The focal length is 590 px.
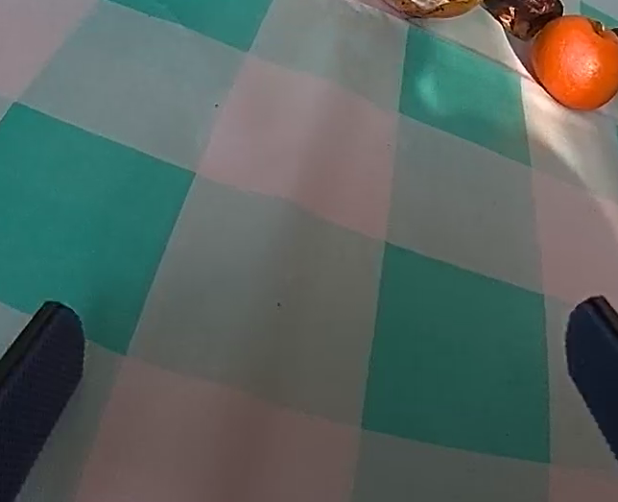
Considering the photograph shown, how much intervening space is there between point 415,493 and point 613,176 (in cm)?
16.8

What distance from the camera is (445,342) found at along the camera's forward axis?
156 millimetres

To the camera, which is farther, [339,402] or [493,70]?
[493,70]

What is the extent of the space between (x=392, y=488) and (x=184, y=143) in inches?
4.16

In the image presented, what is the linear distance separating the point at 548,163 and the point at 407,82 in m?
0.06

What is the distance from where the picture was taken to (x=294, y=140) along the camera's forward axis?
0.18 metres

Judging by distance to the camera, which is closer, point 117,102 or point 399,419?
point 399,419

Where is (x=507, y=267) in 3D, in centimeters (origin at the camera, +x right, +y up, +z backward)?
(6.2, -0.6, -17.9)

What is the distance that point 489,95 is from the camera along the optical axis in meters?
0.23

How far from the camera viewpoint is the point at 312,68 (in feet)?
0.64

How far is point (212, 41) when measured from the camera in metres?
0.19

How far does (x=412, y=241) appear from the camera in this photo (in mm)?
171

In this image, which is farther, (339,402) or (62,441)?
(339,402)

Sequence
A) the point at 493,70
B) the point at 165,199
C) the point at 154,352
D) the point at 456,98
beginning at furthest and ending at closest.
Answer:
the point at 493,70, the point at 456,98, the point at 165,199, the point at 154,352

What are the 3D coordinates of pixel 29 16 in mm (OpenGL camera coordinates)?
(-91, 71, -163)

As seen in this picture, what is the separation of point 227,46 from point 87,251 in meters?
0.09

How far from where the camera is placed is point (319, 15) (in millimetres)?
214

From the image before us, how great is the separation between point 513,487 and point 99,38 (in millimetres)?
177

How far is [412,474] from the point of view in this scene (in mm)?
133

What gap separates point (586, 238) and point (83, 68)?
0.594ft

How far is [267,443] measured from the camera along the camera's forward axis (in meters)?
0.13

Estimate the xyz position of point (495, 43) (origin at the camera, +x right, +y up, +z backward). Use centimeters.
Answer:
(8.7, 9.4, -25.2)

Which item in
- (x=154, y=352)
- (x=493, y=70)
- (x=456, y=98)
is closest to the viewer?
(x=154, y=352)
